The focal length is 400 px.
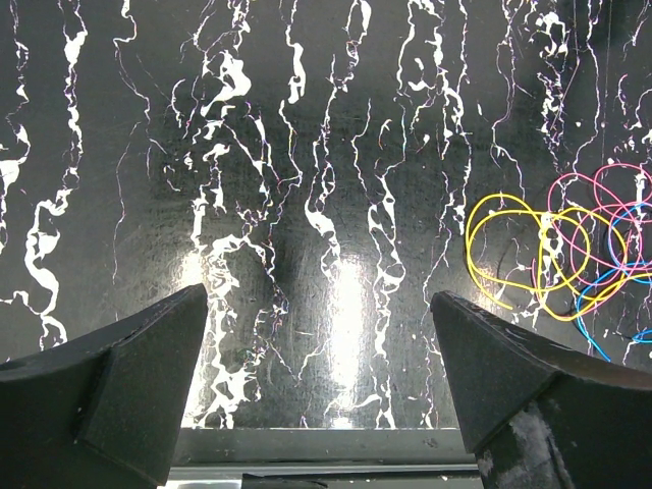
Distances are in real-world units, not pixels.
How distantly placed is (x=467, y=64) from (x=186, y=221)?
0.939 feet

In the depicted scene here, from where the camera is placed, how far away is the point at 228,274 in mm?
327

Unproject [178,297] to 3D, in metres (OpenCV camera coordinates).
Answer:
(-0.047, 0.016, 0.125)

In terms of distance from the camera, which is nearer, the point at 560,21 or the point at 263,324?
the point at 263,324

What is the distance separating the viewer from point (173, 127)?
0.322 meters

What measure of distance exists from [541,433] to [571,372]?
1.4cm

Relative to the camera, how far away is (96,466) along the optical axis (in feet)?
0.258

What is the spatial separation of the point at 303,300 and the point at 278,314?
2.4 cm

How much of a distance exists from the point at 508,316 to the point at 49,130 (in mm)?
418

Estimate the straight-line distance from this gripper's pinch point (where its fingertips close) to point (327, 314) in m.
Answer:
0.192

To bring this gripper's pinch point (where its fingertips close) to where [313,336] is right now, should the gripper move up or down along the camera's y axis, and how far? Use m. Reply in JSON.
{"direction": "down", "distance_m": 0.055}

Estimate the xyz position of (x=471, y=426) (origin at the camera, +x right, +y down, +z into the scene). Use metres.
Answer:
(0.041, 0.050, 0.111)

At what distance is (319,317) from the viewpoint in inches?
13.26

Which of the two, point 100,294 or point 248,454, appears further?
point 248,454

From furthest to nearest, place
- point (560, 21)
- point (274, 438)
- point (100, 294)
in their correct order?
point (560, 21) > point (274, 438) > point (100, 294)

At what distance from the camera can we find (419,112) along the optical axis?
354 mm

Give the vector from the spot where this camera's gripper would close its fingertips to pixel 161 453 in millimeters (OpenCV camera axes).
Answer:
(-44, 38, -40)

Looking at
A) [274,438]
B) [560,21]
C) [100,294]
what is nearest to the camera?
[100,294]

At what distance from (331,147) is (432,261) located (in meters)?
0.134

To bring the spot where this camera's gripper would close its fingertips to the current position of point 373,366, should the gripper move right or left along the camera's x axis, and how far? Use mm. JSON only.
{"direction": "right", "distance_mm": 42}

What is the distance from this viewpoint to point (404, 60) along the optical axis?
1.158 feet

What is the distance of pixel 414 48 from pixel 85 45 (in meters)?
0.275

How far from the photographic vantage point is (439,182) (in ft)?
1.165

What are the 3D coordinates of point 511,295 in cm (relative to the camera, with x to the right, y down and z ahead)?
(16.9, 4.4, 36.3)

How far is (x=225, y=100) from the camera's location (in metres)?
0.329

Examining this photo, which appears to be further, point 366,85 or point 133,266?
point 366,85

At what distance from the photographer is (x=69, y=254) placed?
30.9 cm
